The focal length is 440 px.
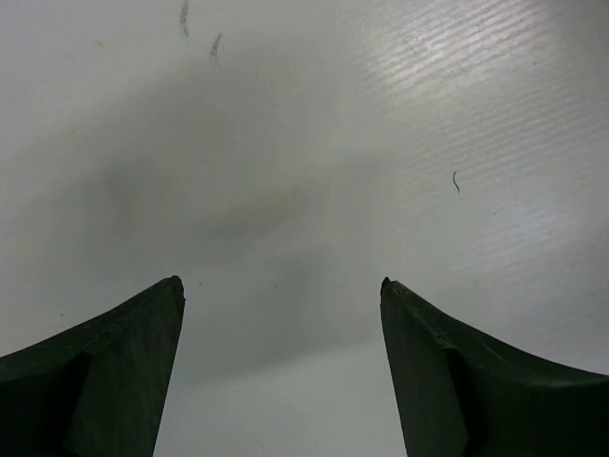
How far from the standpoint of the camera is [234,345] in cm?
22.8

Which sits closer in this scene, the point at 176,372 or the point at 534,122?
the point at 534,122

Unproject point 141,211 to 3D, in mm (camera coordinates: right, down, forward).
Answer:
(-78, -8, 207)

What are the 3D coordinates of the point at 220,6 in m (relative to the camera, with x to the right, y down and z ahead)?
(-0.034, -0.091, 0.178)

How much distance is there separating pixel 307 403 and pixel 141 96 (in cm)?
17.7

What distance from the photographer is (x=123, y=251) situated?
0.701 ft

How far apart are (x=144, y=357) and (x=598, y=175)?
0.197 meters

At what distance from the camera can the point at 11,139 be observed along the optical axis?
199 millimetres

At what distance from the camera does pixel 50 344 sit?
0.088 meters

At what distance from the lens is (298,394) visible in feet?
0.772

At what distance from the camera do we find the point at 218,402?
24.0cm

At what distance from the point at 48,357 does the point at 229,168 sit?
13.0 cm

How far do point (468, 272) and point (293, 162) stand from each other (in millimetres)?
99

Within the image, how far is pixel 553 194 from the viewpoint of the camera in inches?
7.65

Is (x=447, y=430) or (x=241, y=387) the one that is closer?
(x=447, y=430)

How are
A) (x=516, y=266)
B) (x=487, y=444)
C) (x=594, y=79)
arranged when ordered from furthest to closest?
(x=516, y=266) > (x=594, y=79) > (x=487, y=444)

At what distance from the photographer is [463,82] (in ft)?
0.597

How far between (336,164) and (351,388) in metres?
0.122

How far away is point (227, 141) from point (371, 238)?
0.080 metres

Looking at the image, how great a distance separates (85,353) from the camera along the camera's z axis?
0.269ft

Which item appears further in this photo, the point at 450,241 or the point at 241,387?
the point at 241,387

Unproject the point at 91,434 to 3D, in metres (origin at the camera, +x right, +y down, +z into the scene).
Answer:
(-0.041, 0.040, 0.082)

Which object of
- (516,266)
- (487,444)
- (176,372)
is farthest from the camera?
(176,372)
